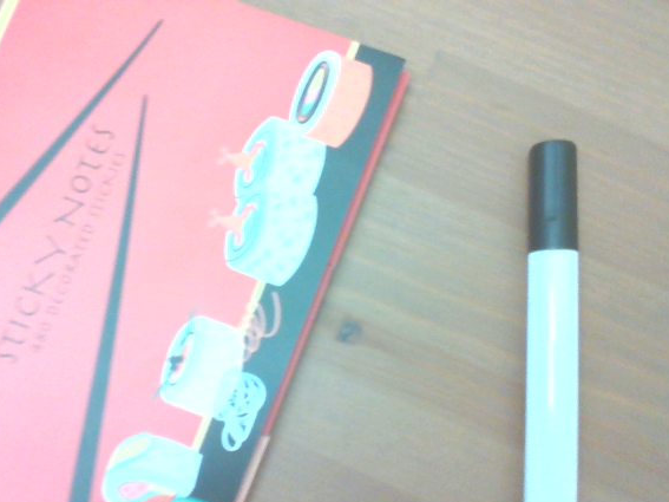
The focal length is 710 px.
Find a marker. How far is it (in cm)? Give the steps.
Position in the image: (551, 451)
Opposite edges: (527, 353), (577, 354)
Size in pixels = sqrt((577 - 527)^2 + (354 - 353)^2) = 50 px
Real size: about 1.4 cm
Depth = focal length * real size / size in pixels = 710 * 1.4 / 50 = 19.9 cm
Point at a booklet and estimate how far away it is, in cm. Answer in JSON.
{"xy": [148, 176], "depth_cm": 22.4}
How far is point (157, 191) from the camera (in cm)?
22.3
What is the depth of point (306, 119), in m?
0.223
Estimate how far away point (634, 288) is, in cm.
23.2
